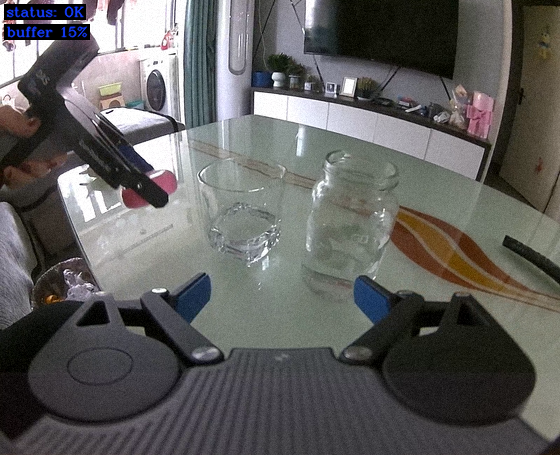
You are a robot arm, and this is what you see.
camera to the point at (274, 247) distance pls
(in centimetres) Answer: From the look of it, the point at (274, 247) is 28 cm from the camera.
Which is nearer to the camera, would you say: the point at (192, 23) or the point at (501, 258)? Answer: Of the point at (192, 23) and the point at (501, 258), the lower depth value goes to the point at (501, 258).
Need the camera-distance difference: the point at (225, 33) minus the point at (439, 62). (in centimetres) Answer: The depth of the point at (225, 33) minus the depth of the point at (439, 62) comes out to 68 cm.
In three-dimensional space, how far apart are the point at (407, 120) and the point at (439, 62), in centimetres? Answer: The point at (407, 120) and the point at (439, 62) sit about 49 cm from each other.
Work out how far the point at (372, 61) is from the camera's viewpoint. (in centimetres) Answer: The z-distance from the camera to the point at (372, 61) is 155 cm.
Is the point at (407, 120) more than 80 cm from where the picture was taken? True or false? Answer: True
